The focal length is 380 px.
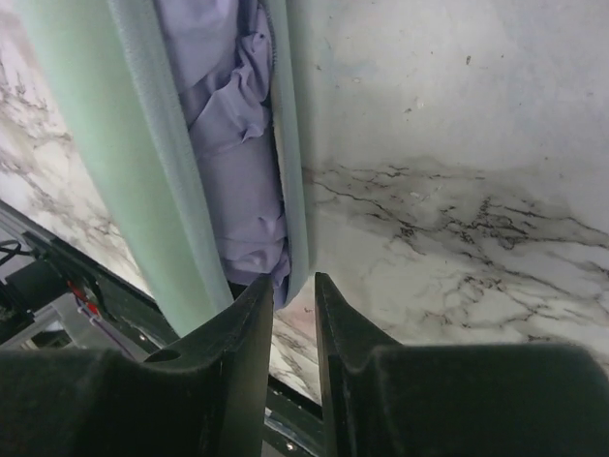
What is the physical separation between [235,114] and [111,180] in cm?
4.8

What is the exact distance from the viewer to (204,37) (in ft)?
0.33

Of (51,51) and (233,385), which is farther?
(51,51)

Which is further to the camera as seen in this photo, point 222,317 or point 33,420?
point 222,317

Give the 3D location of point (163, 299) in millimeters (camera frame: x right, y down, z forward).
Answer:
(-61, 30, 163)

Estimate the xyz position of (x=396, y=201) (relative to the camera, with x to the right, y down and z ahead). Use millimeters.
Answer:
(36, -10, 150)

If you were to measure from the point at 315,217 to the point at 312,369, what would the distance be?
134 millimetres

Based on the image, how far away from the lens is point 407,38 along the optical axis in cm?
11.5

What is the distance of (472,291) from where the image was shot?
15.0 cm

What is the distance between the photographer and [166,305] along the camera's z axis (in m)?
0.17

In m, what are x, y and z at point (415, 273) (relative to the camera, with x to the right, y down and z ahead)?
(0.048, 0.019, 0.163)

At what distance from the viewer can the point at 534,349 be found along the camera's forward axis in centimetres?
3.2

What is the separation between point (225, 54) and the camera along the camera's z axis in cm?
10.7

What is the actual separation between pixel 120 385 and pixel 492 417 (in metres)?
0.04

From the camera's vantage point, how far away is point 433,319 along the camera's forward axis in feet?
0.56

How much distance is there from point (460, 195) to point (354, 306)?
9.1cm

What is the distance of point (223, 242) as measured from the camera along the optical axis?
0.14 metres

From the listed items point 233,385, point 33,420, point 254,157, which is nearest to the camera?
point 33,420

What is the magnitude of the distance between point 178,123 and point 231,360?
2.61 inches

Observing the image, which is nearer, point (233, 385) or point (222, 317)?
point (233, 385)

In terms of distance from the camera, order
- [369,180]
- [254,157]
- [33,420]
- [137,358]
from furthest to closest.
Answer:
[137,358]
[369,180]
[254,157]
[33,420]

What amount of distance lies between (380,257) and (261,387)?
8.0 centimetres

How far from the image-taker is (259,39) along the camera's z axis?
0.366 feet
